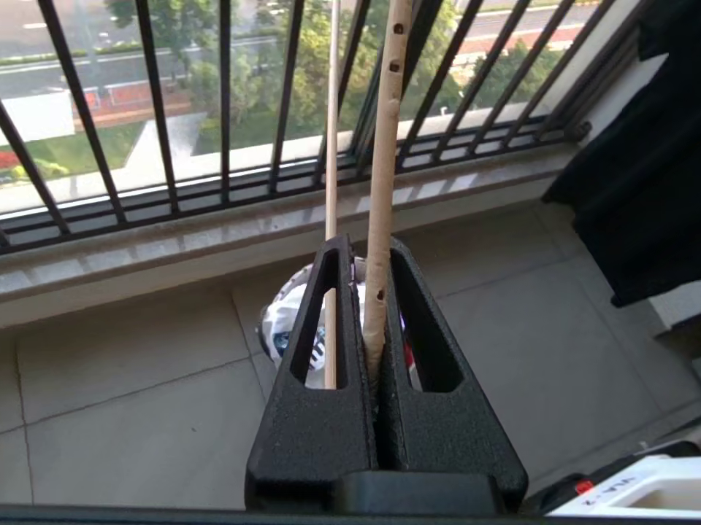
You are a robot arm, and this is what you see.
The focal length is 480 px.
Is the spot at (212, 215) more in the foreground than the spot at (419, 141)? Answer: Yes
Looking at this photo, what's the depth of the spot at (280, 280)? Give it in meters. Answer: 1.48 m
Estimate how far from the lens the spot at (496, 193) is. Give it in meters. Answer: 1.62 m
